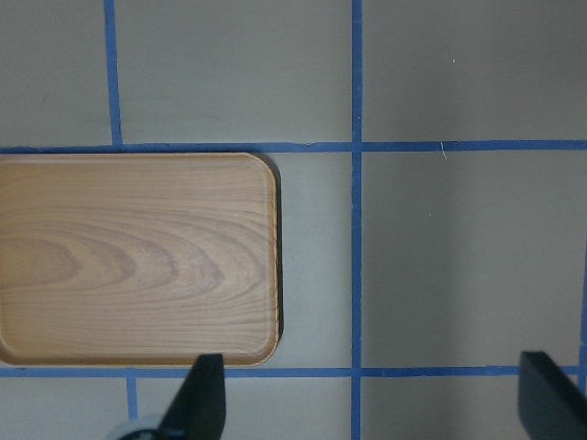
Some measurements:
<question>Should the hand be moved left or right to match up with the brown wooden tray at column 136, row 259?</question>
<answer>For the brown wooden tray at column 136, row 259, it's left.</answer>
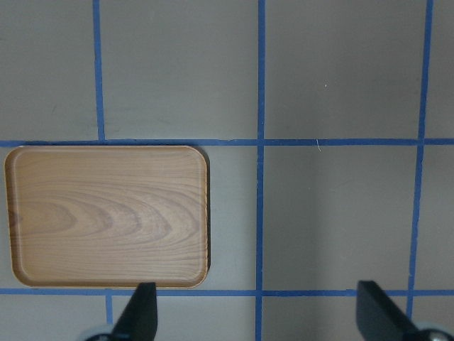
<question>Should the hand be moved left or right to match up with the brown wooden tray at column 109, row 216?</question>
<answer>For the brown wooden tray at column 109, row 216, it's left.</answer>
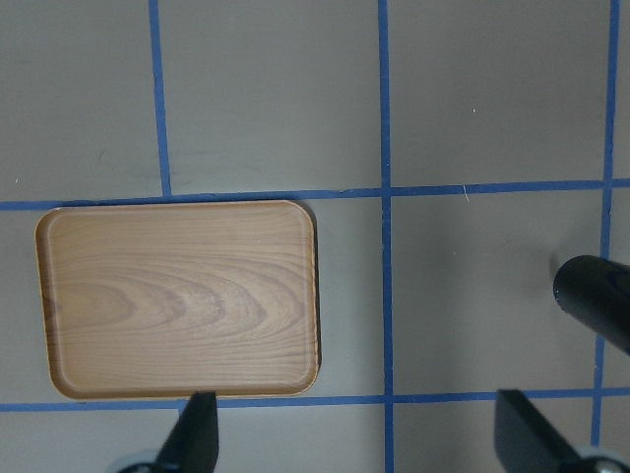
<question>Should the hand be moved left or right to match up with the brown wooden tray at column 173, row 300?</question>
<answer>For the brown wooden tray at column 173, row 300, it's left.</answer>
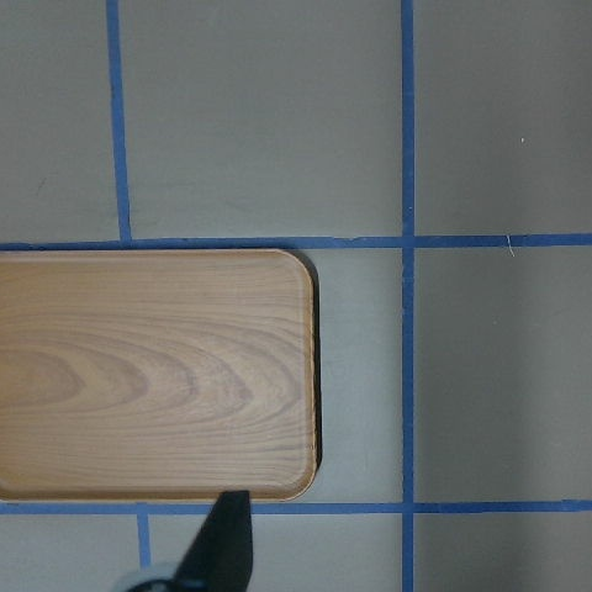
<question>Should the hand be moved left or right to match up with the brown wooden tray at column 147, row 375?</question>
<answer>For the brown wooden tray at column 147, row 375, it's left.</answer>
